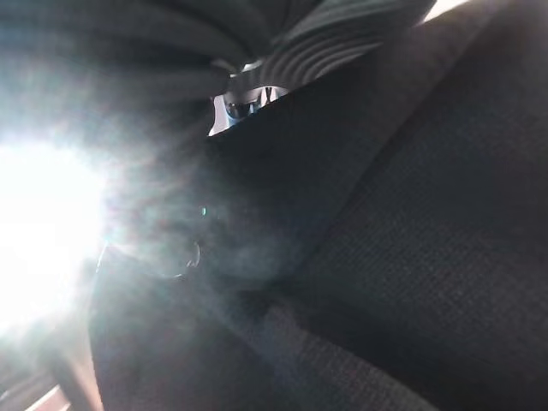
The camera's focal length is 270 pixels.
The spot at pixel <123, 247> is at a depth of 7 centimetres.
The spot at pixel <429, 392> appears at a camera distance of 6 centimetres.
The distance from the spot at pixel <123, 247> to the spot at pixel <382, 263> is 7 centimetres.
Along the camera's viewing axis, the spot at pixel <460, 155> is 7 centimetres out.
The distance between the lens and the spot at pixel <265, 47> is 6 centimetres.
